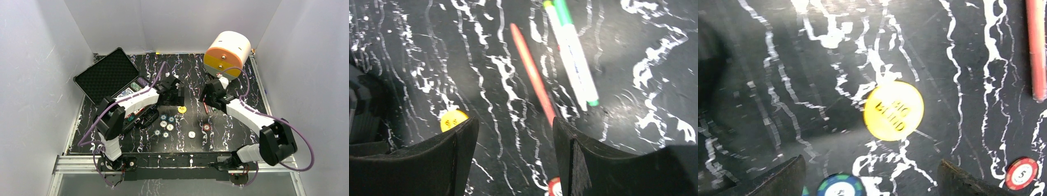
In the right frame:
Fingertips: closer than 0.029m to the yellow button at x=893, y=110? No.
